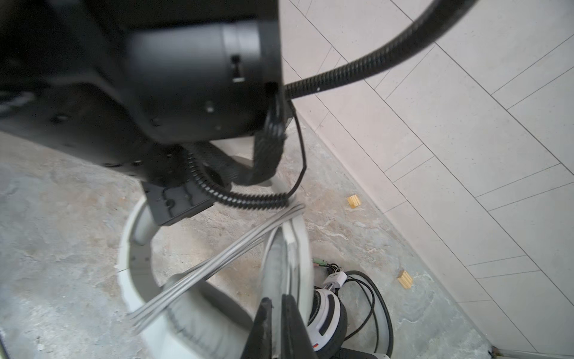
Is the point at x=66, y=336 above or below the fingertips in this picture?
below
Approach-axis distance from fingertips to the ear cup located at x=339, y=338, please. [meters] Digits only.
0.121
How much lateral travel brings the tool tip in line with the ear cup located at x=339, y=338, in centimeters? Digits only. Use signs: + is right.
+10.0
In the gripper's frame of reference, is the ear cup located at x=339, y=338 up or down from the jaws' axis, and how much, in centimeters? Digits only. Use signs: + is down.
+24.0
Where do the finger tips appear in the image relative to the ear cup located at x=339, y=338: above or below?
above
